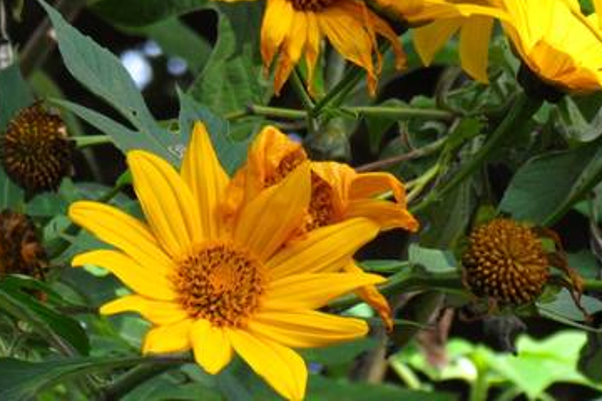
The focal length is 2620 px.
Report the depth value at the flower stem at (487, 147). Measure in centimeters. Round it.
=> 87
